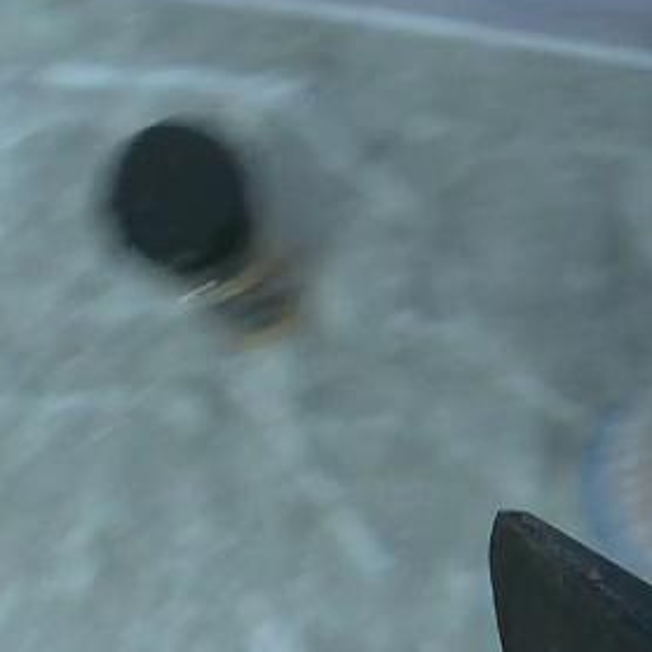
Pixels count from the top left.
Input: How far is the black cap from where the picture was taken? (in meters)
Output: 0.228
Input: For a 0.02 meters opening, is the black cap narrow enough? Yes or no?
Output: No.
